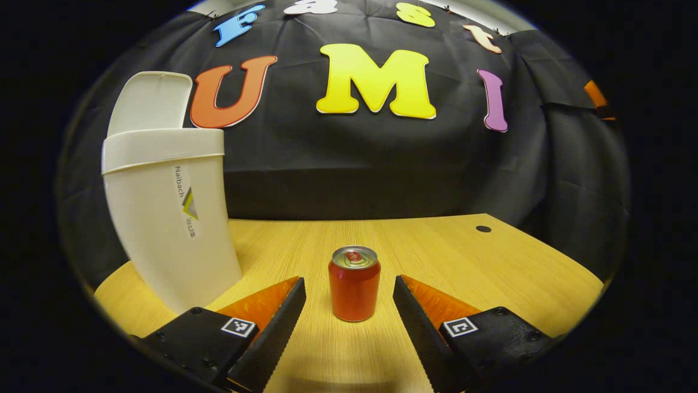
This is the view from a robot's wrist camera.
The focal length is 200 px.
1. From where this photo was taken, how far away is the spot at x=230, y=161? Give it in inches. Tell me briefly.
The range from the camera to the spot at x=230, y=161 is 18.9 inches.
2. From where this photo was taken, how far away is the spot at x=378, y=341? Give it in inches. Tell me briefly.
The range from the camera to the spot at x=378, y=341 is 6.6 inches.
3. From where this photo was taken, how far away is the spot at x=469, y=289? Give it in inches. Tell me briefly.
The range from the camera to the spot at x=469, y=289 is 9.9 inches.
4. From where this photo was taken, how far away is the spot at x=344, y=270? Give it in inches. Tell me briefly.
The range from the camera to the spot at x=344, y=270 is 7.0 inches.
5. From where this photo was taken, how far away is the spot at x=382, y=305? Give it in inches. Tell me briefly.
The range from the camera to the spot at x=382, y=305 is 9.4 inches.
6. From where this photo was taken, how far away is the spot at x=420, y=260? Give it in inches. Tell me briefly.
The range from the camera to the spot at x=420, y=260 is 14.5 inches.
